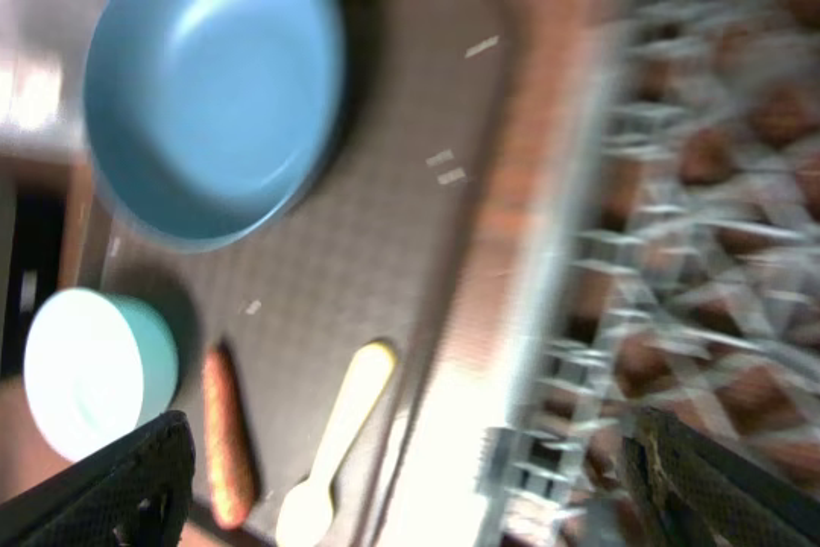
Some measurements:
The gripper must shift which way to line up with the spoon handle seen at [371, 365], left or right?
Left, I think.
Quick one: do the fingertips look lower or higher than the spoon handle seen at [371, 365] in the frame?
In the frame, the fingertips appear lower than the spoon handle seen at [371, 365].
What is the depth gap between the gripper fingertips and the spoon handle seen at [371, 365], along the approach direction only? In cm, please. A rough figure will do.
Approx. 19 centimetres.
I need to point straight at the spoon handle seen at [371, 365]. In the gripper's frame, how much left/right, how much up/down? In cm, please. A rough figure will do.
The gripper should go 2 centimetres left and 11 centimetres down.
